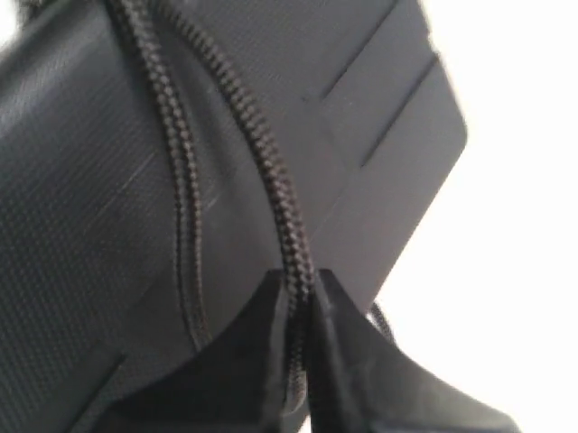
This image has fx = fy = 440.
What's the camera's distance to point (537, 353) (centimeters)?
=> approx. 26.6 centimeters
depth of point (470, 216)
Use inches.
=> approx. 11.4 inches
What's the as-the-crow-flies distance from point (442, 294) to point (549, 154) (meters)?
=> approx. 0.132 meters
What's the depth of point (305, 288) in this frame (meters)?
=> approx. 0.109 meters
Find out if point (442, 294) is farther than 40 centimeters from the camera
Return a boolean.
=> false
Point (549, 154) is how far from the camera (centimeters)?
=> approx. 31.3 centimeters
